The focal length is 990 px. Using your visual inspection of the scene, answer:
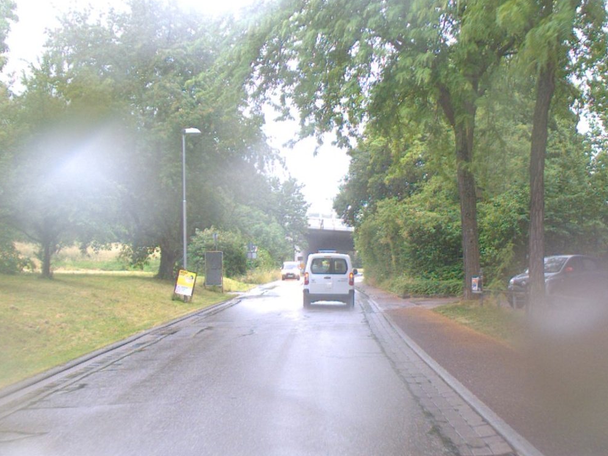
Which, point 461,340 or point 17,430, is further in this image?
point 461,340

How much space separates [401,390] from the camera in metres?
11.3

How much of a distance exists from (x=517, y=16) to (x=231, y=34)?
16.1 m

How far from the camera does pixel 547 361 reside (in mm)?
13718

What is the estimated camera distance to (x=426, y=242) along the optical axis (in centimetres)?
4222

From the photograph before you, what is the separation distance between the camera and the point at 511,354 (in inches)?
587

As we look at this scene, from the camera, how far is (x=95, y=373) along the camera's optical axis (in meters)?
13.8

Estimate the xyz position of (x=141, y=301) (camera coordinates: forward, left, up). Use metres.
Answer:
(30.78, 5.02, -2.16)

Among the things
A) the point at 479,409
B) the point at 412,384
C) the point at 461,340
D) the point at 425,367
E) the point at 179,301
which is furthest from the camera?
the point at 179,301

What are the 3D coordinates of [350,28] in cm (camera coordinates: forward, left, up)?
(1786, -83, 342)

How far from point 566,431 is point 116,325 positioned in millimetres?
15693

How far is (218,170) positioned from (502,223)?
40.7ft

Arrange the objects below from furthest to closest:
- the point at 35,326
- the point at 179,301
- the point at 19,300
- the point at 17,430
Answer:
the point at 179,301 → the point at 19,300 → the point at 35,326 → the point at 17,430

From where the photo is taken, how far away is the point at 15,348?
54.5 feet

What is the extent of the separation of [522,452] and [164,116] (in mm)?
43563

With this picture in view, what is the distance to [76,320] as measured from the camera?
2158cm

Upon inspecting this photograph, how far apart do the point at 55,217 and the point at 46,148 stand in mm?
2035

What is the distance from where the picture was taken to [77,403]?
10.9 m

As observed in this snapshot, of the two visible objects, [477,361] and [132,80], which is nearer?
[477,361]

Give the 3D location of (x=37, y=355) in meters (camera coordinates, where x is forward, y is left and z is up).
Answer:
(16.22, 4.34, -1.99)

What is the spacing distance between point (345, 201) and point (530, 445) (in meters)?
53.6

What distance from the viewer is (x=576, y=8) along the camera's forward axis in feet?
28.7
